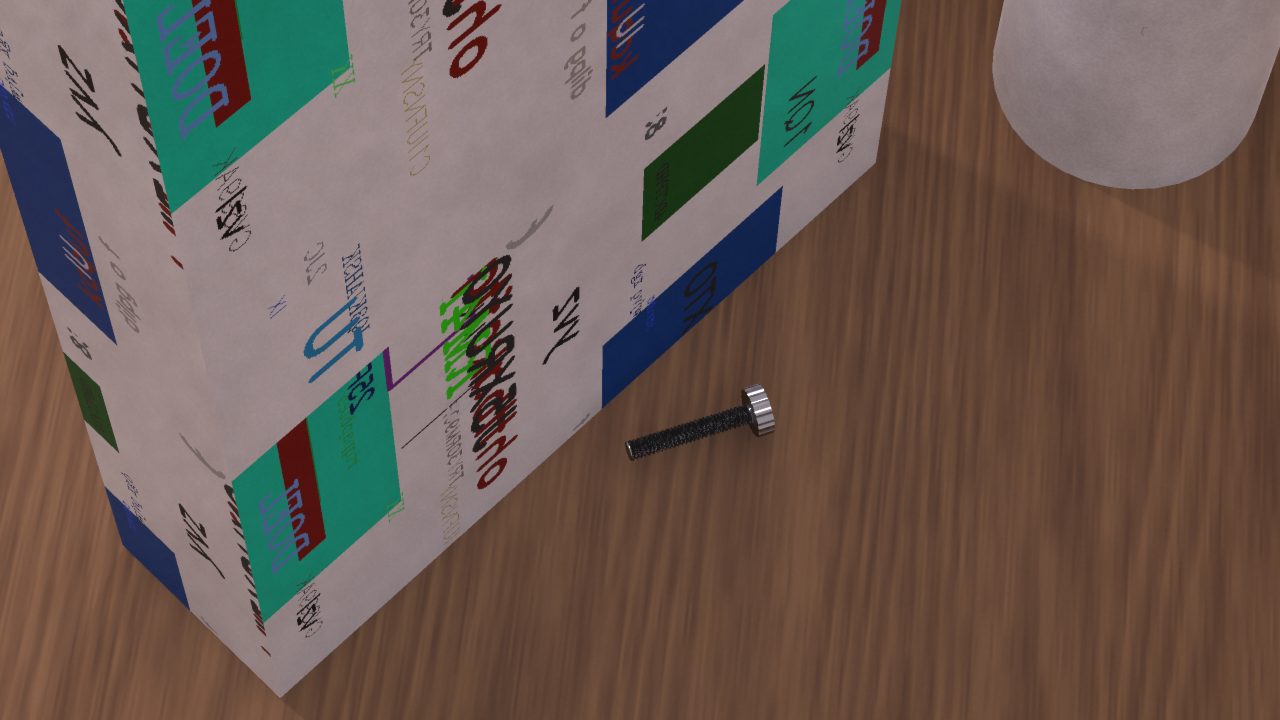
Give me the depth of the bolt at pixel <710, 425>.
[A] 741 mm
[B] 529 mm
[C] 269 mm
[D] 377 mm
A
Quick one: depth of point <462, 414>?
[A] 685 mm
[B] 365 mm
[C] 1283 mm
A
So how far away from us is point <743, 46> in this picture?
[A] 1111 mm
[B] 1851 mm
[C] 3085 mm
[D] 666 mm
D
